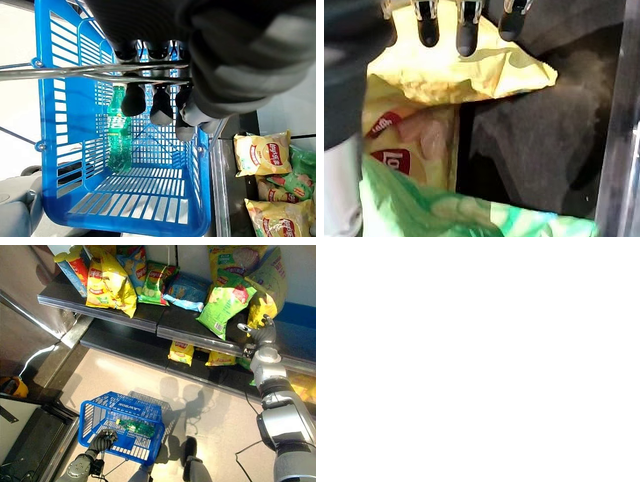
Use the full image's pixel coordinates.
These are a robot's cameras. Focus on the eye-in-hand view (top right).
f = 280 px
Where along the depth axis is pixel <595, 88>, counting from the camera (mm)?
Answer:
179
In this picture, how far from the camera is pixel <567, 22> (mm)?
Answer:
200
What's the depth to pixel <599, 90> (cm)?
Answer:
17.7
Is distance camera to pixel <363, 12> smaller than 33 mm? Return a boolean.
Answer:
false
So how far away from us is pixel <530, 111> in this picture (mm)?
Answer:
233
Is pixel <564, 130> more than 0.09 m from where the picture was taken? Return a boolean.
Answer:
true
